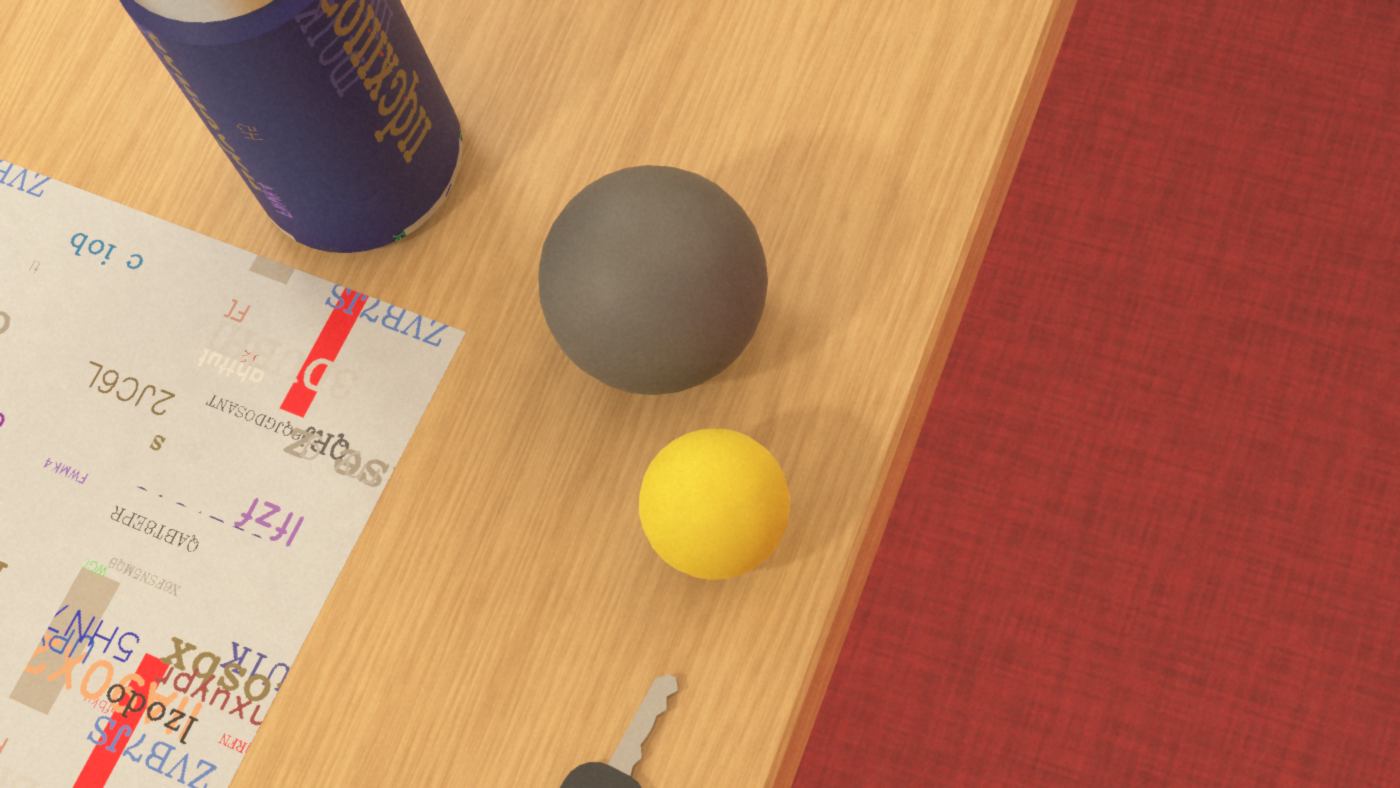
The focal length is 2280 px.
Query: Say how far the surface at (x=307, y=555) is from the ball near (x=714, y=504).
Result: 13.5 cm
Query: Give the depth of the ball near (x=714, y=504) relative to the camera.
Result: 62.3 cm
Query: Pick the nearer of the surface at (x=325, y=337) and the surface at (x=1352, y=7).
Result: The surface at (x=325, y=337)
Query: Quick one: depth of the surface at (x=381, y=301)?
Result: 71.1 cm
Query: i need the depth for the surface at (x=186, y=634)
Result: 67.6 cm
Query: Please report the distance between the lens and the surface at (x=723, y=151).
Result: 71.4 cm
